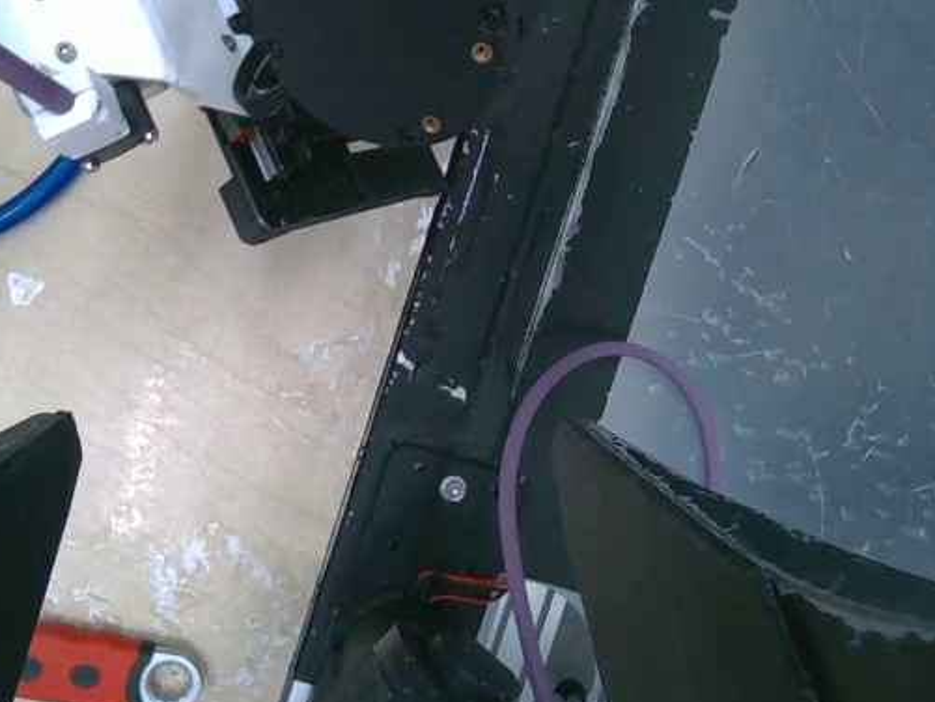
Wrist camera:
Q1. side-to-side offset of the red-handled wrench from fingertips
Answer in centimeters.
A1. 11.7 centimeters to the left

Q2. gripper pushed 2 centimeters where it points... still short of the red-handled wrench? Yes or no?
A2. yes

